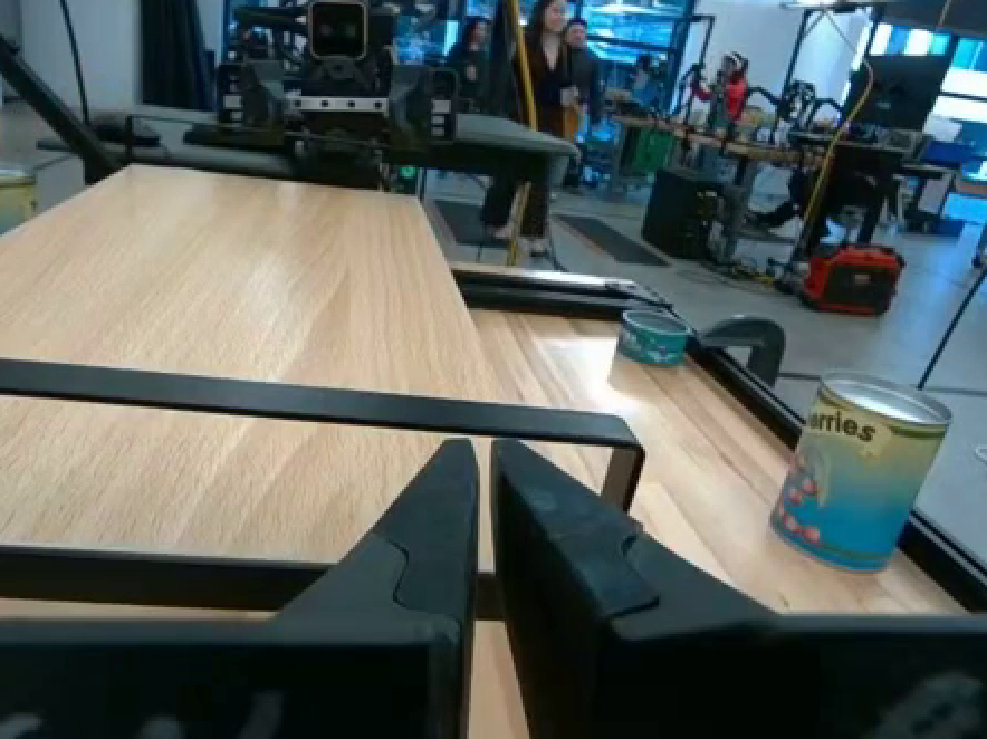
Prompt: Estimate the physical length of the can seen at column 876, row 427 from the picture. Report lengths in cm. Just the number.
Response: 10.9

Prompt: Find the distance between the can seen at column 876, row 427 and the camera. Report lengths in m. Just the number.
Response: 0.388

